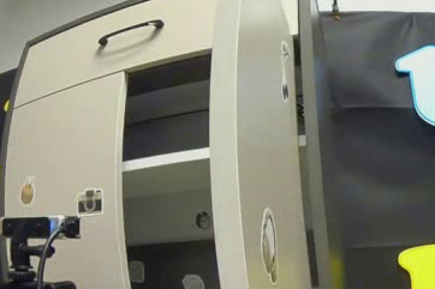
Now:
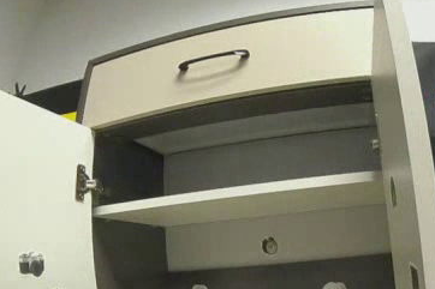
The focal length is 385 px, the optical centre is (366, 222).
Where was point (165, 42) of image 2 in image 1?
[92, 18]
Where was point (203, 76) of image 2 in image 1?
[120, 48]
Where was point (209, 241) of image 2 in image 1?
[144, 216]
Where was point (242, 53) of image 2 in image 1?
[156, 23]
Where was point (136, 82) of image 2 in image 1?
[62, 59]
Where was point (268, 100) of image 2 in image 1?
[181, 68]
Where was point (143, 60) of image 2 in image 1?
[70, 37]
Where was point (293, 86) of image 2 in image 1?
[202, 52]
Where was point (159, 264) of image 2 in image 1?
hidden
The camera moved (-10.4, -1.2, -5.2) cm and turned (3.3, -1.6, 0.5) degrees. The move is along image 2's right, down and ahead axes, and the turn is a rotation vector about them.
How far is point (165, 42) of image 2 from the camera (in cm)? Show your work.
Match in image 1: (92, 18)
Lens distortion: too large to triangulate
Depth by eye ≈ 49.4 cm
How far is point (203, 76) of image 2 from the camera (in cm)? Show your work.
Match in image 1: (120, 48)
Lens distortion: too large to triangulate
Depth by eye ≈ 48.7 cm
